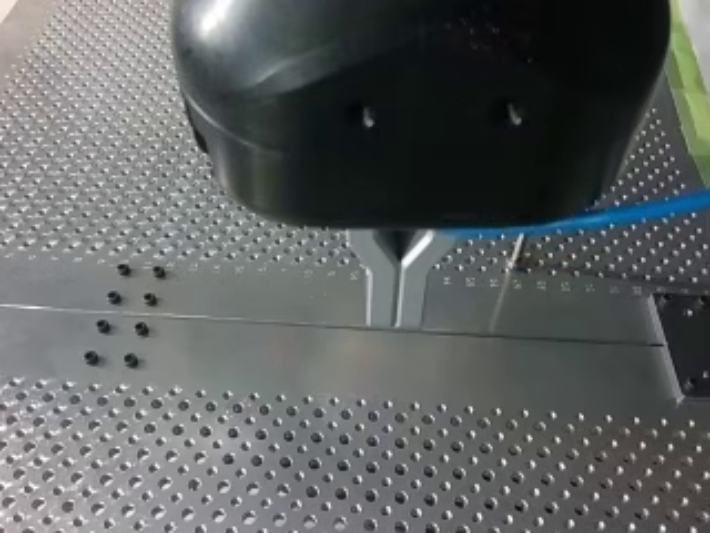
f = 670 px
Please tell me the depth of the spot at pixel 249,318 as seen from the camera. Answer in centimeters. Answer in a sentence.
The camera is separated from the spot at pixel 249,318 by 54.5 cm.
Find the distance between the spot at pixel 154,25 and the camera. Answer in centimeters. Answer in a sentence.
The photo places the spot at pixel 154,25 at a depth of 83.4 cm.
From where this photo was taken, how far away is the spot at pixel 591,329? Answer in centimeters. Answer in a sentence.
The spot at pixel 591,329 appears at a camera distance of 54.9 cm.
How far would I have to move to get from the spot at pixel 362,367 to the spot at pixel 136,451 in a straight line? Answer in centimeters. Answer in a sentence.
Going straight from the spot at pixel 362,367 to the spot at pixel 136,451 covers 17.5 cm.
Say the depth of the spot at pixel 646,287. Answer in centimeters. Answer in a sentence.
The spot at pixel 646,287 has a depth from the camera of 57.9 cm.
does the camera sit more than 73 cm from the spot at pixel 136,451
No
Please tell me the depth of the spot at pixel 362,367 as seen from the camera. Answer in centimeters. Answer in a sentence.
The camera is separated from the spot at pixel 362,367 by 51.7 cm.
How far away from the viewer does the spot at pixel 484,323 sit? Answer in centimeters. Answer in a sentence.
The spot at pixel 484,323 is at a depth of 55.0 cm.
